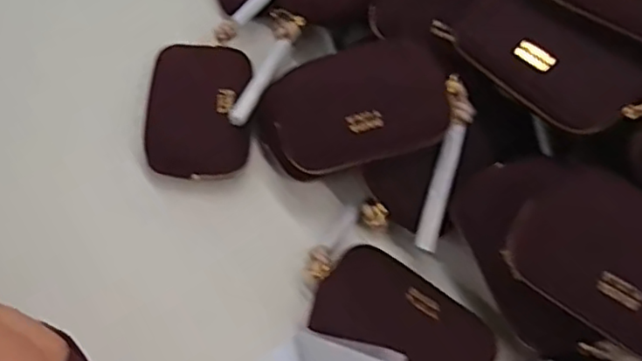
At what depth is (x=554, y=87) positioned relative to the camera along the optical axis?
429 mm

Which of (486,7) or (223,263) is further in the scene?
(223,263)

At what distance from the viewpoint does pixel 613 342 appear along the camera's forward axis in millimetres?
422

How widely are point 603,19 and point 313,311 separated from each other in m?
0.263

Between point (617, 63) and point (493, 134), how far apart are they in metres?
0.094

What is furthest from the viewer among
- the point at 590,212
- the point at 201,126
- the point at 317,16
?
the point at 317,16

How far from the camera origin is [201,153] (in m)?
0.453

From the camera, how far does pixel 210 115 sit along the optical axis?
0.463m

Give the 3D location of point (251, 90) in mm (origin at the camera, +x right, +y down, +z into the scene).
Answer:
(-54, -70, 473)

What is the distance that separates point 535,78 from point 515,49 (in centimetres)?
2.2

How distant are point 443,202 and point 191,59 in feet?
0.720

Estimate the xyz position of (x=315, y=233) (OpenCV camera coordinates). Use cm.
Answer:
(-0.7, 4.0, 48.6)

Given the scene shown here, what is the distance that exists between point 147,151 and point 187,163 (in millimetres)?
33

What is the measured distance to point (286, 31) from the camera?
19.86 inches

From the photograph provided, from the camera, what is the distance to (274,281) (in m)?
0.490

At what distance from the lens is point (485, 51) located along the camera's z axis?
1.444 ft

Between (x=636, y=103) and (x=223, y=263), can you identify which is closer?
(x=636, y=103)

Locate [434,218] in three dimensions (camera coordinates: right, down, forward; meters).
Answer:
(0.075, 0.025, 0.452)

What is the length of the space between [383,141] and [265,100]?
96mm

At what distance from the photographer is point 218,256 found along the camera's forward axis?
495 millimetres

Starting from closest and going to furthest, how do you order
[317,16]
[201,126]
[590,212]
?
1. [590,212]
2. [201,126]
3. [317,16]

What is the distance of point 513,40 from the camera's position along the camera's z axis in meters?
0.435

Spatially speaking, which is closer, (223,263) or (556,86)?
(556,86)
